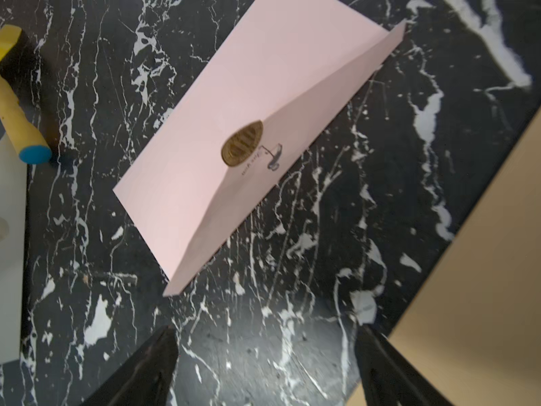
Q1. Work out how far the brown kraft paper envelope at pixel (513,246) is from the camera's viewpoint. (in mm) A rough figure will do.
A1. 117

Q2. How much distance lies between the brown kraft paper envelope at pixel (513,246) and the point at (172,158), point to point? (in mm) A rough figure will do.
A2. 224

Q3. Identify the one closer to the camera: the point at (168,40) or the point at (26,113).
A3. point at (168,40)

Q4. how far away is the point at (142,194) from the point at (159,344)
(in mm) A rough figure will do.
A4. 144

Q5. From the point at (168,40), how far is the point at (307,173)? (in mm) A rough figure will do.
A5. 174

